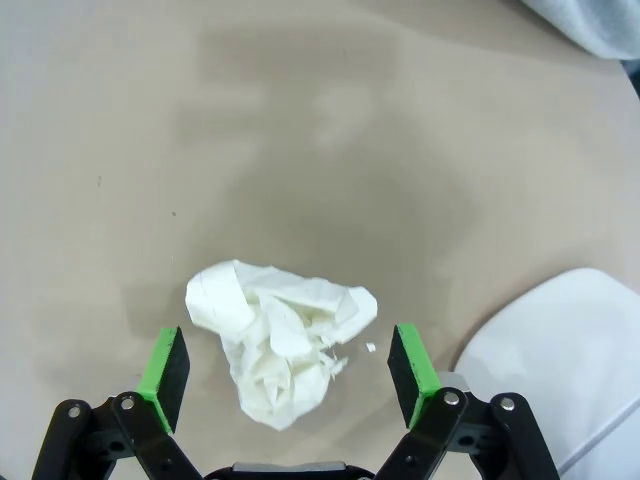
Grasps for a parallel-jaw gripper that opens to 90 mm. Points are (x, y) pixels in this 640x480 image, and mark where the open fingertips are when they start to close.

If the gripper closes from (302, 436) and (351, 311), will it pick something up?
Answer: No

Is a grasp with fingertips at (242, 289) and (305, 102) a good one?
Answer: No

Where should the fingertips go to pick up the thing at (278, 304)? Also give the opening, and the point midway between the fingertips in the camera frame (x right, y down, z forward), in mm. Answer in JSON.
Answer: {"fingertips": [[207, 346], [398, 281]], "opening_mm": 87, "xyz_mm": [-9, 28, 149]}

